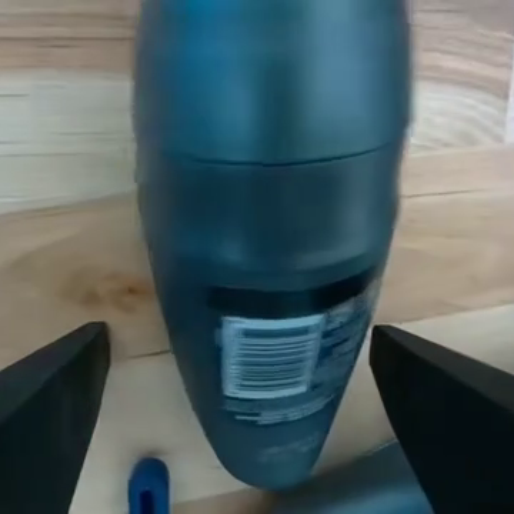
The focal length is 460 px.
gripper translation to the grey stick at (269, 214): Right 0 cm, up 4 cm and back 3 cm
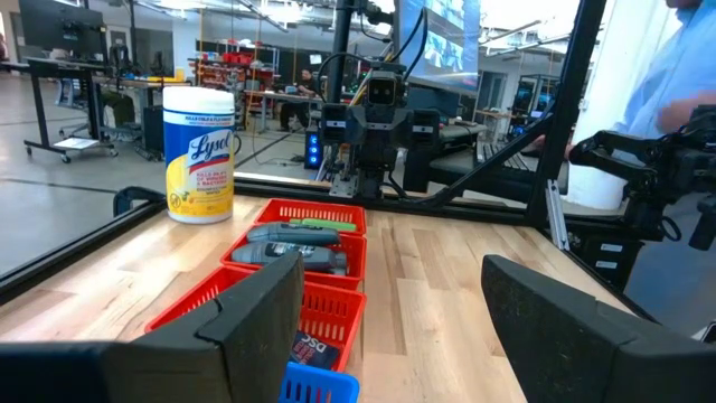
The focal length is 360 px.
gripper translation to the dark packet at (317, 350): Left 5 cm, down 19 cm and forward 17 cm
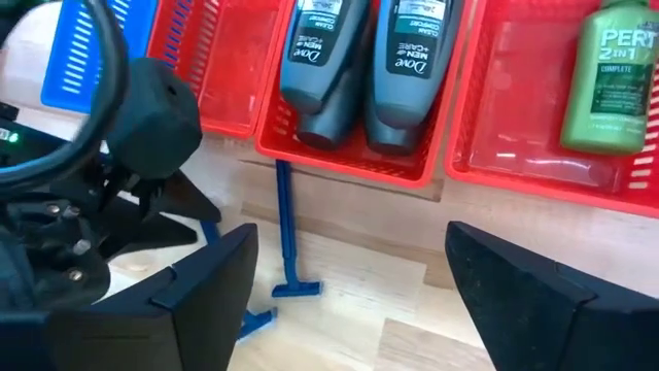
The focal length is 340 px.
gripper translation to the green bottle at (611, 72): Right 15 cm, up 5 cm and forward 11 cm
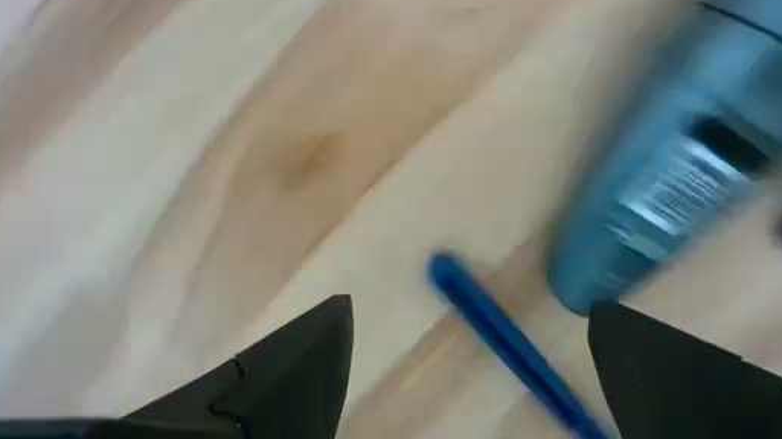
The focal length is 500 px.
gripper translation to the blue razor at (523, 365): Right 3 cm, down 8 cm and forward 10 cm
